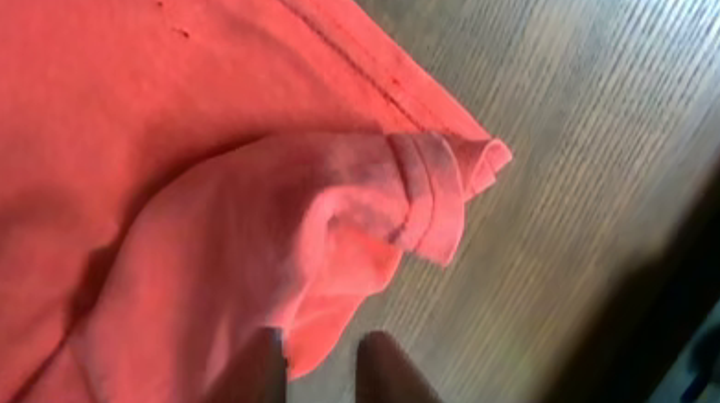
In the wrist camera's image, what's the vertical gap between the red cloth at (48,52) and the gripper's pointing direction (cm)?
Up: 1.5 centimetres.
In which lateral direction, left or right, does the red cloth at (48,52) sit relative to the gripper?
Left.
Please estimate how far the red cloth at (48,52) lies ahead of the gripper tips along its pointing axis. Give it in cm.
~11.9 centimetres.
